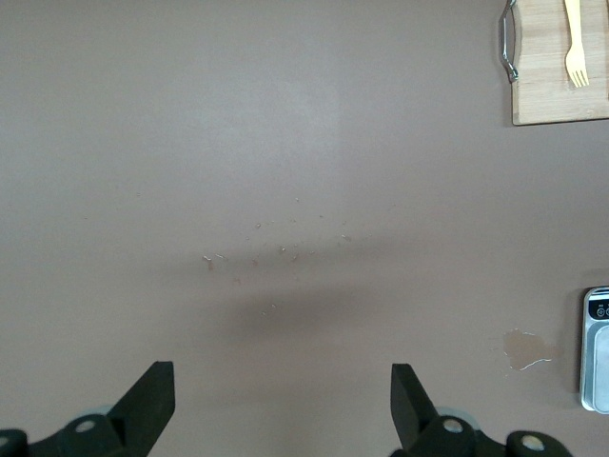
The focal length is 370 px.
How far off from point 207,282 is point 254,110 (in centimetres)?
25.4

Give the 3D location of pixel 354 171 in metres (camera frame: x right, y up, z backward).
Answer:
(0.067, 0.087, -0.530)

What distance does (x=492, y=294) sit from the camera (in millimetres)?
568

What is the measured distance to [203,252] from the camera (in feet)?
1.756

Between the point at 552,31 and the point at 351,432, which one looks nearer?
the point at 552,31

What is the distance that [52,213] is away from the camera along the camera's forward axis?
1.692 ft

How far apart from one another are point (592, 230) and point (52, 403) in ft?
2.840

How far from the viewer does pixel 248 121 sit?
51.2 cm

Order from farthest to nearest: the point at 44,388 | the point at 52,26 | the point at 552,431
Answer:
1. the point at 552,431
2. the point at 44,388
3. the point at 52,26

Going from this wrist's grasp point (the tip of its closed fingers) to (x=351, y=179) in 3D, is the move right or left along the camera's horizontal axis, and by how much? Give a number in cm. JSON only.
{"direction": "right", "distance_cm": 7.4}

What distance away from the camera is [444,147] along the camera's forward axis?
531 mm

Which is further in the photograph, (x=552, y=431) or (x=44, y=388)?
(x=552, y=431)

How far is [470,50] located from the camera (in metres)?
0.514

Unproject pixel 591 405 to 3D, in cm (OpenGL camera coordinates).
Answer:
(44.2, -26.8, -57.0)

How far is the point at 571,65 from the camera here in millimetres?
508

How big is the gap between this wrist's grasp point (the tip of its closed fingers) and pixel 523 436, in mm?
95

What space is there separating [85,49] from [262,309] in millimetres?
431

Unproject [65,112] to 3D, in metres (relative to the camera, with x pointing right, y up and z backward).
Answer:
(-0.330, 0.163, -0.497)

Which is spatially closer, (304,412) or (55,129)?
(55,129)

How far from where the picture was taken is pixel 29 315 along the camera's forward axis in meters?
0.535

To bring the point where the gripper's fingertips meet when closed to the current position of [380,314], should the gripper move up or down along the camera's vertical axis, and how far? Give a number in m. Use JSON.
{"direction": "down", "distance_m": 0.063}

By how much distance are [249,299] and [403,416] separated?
43.6 cm

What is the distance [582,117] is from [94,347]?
790 mm

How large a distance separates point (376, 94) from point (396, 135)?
0.208ft

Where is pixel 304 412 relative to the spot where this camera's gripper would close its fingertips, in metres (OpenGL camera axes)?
(0.005, -0.222, -0.416)

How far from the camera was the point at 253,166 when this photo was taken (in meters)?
0.521

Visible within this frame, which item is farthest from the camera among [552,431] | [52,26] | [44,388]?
[552,431]
